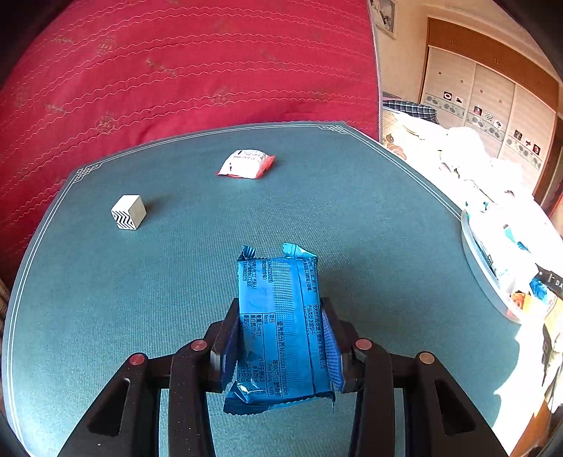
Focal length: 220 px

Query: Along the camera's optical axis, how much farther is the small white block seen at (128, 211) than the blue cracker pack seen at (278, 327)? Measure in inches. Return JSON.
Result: {"estimate_in": 3.9}
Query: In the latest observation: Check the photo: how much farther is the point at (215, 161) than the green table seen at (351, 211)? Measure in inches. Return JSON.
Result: {"estimate_in": 2.7}
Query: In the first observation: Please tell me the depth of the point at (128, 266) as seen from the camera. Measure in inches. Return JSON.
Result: {"estimate_in": 7.2}
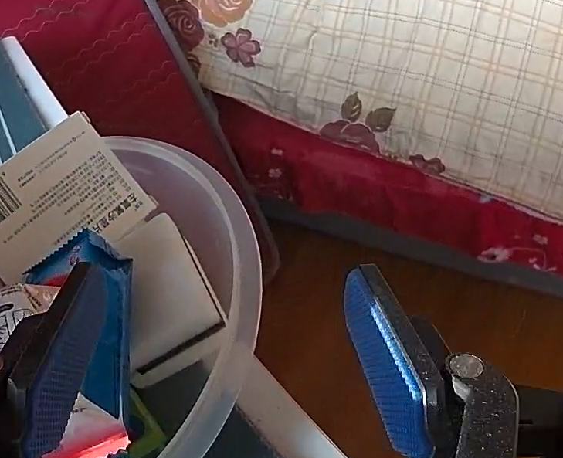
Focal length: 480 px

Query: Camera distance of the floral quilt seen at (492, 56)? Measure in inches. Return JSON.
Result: {"estimate_in": 26.9}
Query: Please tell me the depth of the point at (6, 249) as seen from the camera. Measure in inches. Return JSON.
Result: {"estimate_in": 7.3}
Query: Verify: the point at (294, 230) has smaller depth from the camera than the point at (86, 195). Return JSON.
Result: {"estimate": false}
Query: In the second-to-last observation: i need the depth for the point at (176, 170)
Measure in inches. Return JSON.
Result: {"estimate_in": 12.3}
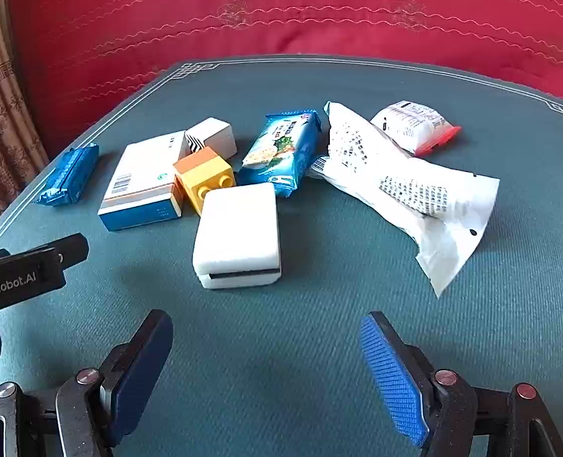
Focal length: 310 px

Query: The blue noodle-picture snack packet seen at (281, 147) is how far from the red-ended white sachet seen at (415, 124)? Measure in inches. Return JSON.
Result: {"estimate_in": 4.5}
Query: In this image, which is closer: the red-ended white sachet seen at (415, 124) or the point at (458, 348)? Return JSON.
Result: {"estimate": "point at (458, 348)"}
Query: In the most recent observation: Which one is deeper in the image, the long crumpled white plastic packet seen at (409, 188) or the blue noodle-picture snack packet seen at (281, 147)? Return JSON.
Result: {"estimate": "blue noodle-picture snack packet"}
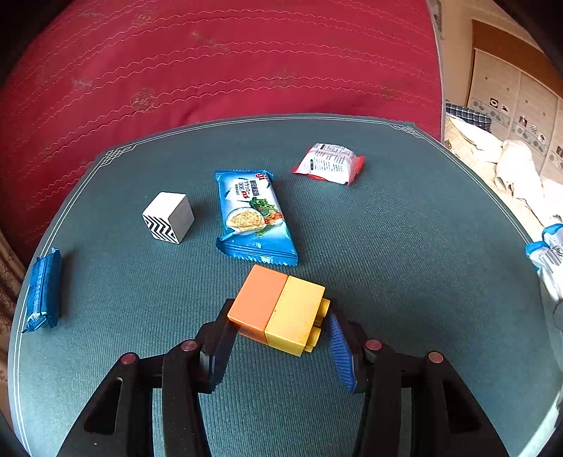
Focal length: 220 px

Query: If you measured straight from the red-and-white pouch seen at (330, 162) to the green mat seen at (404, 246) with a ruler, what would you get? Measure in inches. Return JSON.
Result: {"estimate_in": 4.5}
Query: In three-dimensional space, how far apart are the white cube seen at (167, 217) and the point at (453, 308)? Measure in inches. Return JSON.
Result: {"estimate_in": 9.4}
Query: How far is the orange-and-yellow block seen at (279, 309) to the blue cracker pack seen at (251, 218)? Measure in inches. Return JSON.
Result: {"estimate_in": 3.2}
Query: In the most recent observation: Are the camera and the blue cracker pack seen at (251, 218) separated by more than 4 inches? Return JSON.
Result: {"estimate": true}
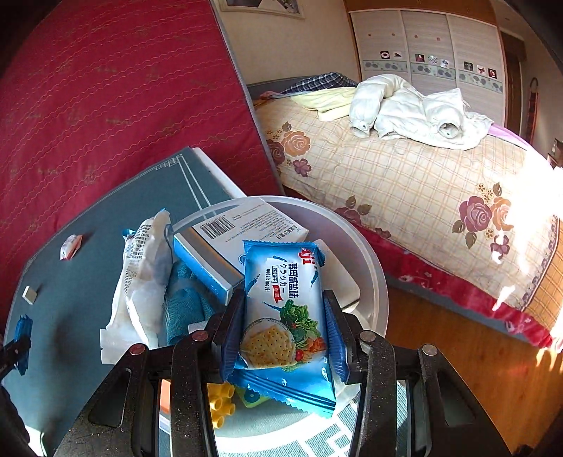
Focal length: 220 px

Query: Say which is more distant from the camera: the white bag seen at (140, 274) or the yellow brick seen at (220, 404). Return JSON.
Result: {"estimate": "white bag"}
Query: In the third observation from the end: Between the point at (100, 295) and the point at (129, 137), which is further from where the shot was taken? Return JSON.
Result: {"estimate": "point at (129, 137)"}
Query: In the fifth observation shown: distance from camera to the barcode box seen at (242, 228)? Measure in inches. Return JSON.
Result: {"estimate_in": 6.7}
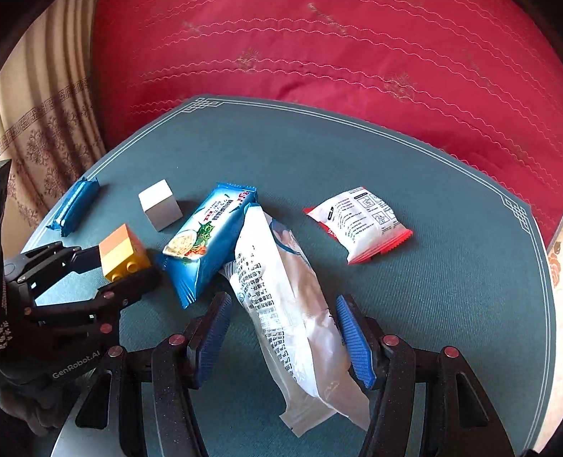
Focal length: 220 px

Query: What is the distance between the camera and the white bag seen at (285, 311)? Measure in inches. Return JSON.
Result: {"estimate_in": 3.9}
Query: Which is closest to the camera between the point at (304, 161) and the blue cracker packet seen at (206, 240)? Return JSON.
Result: {"estimate": "blue cracker packet seen at (206, 240)"}
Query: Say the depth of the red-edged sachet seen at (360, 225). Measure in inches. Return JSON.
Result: {"estimate_in": 6.1}
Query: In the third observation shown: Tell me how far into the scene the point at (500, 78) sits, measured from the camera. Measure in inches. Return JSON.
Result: {"estimate_in": 16.1}
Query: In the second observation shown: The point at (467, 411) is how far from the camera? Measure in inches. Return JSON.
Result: {"estimate_in": 2.9}
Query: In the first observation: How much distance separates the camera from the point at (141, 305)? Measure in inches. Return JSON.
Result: {"estimate_in": 6.2}
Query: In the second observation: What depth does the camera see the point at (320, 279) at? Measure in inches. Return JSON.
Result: {"estimate_in": 41.7}
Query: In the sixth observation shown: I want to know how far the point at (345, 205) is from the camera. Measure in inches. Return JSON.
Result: {"estimate_in": 6.7}
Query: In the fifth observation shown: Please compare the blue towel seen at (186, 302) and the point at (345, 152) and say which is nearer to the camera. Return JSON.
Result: {"estimate": "blue towel seen at (186, 302)"}
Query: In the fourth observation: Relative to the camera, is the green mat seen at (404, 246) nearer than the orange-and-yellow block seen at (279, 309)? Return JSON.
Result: {"estimate": false}
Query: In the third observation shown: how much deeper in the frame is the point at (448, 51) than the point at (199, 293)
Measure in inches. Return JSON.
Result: {"estimate_in": 9.5}
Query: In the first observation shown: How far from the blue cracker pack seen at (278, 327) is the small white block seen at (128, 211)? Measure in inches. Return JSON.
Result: {"estimate_in": 8.4}
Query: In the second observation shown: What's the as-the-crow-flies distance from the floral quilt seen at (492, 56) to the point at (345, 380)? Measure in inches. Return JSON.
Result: {"estimate_in": 24.9}
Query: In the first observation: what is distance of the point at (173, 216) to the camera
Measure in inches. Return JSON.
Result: {"estimate_in": 9.3}
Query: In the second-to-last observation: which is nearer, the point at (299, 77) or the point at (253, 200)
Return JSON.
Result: {"estimate": "point at (253, 200)"}
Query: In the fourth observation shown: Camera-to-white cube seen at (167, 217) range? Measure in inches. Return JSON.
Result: {"estimate_in": 5.8}
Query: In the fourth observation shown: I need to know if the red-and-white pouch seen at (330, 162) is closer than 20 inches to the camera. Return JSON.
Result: {"estimate": true}
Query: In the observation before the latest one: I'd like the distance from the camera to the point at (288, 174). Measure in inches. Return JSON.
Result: {"estimate_in": 36.4}
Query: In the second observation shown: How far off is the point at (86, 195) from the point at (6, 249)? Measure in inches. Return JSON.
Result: {"estimate_in": 1.9}
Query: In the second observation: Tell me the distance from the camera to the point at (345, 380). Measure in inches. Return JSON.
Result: {"estimate_in": 34.8}
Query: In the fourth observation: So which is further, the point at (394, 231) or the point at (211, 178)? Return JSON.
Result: {"estimate": "point at (211, 178)"}
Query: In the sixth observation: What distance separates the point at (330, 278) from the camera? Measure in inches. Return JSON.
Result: {"estimate_in": 6.3}
